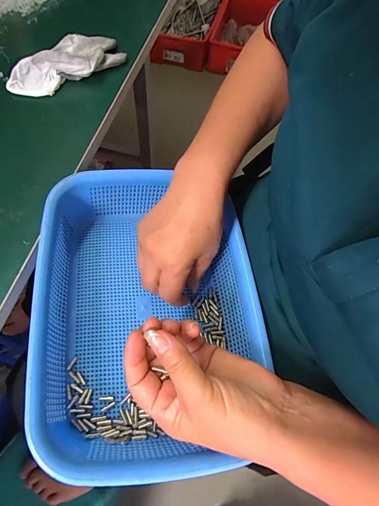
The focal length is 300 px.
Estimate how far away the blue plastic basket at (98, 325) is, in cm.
31.4
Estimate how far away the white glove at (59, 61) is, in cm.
40.4
